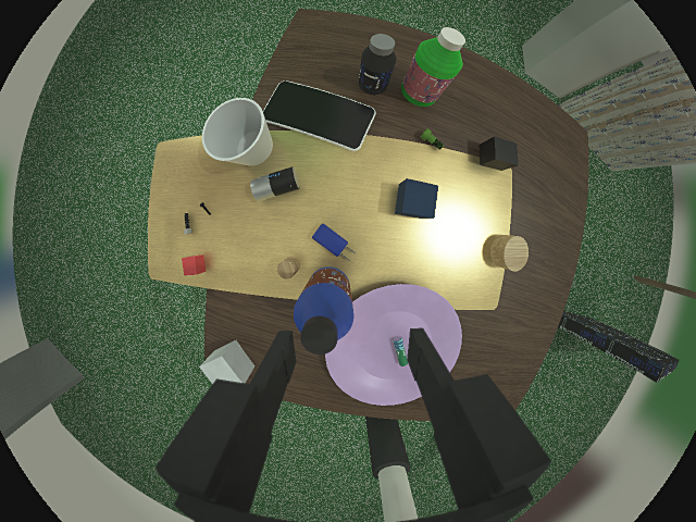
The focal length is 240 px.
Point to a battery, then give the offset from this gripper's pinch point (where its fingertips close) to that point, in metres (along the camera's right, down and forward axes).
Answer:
(274, 184), offset (-0.098, -0.149, 0.164)

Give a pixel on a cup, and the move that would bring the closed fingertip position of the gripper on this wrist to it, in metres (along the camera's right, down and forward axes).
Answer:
[237,133], offset (-0.164, -0.236, 0.163)

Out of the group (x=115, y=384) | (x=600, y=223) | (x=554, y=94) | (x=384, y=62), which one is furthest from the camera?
(x=115, y=384)

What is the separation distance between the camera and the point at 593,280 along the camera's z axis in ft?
3.42

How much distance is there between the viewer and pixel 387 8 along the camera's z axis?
0.78 m

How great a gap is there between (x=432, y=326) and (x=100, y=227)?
1.78 m

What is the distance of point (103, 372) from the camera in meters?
1.06

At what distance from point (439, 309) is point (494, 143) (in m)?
0.27

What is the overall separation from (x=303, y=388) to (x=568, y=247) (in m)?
0.59

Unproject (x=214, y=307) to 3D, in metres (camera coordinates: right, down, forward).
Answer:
(-0.220, 0.076, 0.351)

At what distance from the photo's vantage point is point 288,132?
0.31 metres

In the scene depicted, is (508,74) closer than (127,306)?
Yes

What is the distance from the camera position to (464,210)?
337 millimetres

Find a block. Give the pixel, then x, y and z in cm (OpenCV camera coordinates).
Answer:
[417,199], at (8.7, -7.8, 29.0)

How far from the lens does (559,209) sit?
1.117 feet

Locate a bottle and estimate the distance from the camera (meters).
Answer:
[324,307], 0.209 meters

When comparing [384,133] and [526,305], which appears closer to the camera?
[384,133]

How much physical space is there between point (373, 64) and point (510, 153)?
23.4cm

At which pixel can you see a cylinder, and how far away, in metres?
(288, 268), 0.305 metres

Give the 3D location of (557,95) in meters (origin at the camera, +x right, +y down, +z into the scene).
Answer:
(1.326, -1.051, 0.843)

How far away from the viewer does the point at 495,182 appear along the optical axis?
33.1cm

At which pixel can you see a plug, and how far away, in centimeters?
[331, 240], 32.3 centimeters

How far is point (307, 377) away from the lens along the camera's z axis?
1.222 ft
